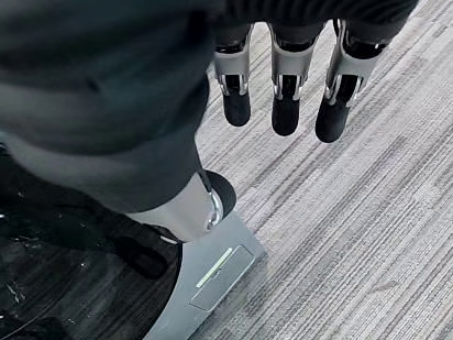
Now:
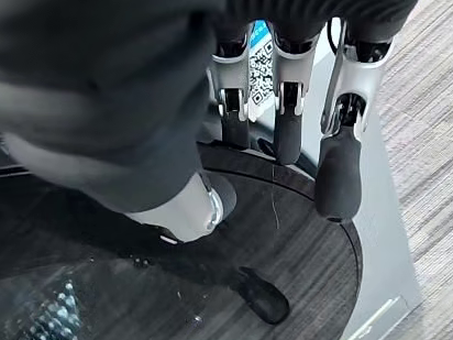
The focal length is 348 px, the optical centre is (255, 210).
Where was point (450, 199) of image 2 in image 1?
[288, 175]
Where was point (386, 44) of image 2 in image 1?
on the gripper
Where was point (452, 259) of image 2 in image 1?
[287, 218]
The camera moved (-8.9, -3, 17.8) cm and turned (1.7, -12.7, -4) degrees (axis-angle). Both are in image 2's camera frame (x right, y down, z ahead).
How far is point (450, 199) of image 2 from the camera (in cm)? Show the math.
Match in image 1: (288, 175)
Lens distortion: small
Corrected for the turn = (288, 175) rotated by (-1.7, 12.7, 4) degrees = (371, 189)
Shift in x = 371 - 450 = -79 px
Pixels from centre = 371 - 255 = 116 px
Depth = (focal length · move right - pixels from centre · move ahead) / shift = (348 · (-8.9) - 116 · 17.8) / (-79) = (-3097.2 - 2064.8) / (-79) = -5162 / (-79) = 65.3 cm
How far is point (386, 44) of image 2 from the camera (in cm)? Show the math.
Match in image 1: it moves with the camera, so can't triangulate
Depth ≈ 10.4 cm
